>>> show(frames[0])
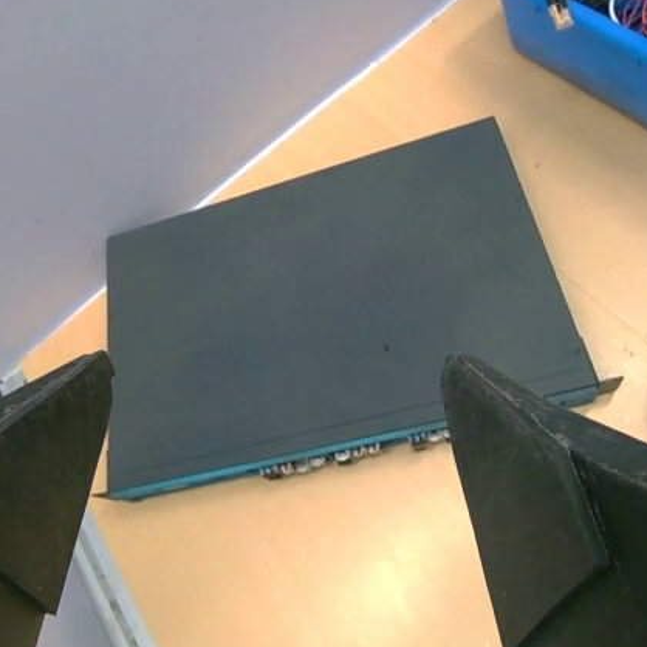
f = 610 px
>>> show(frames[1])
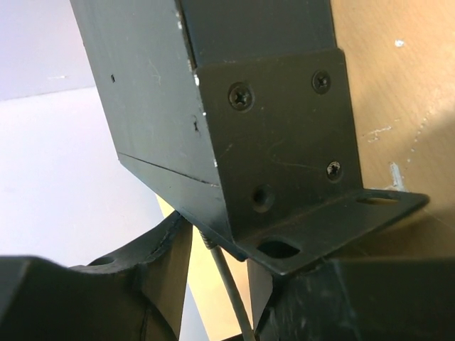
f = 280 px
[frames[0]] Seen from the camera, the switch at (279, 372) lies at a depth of 562 mm.
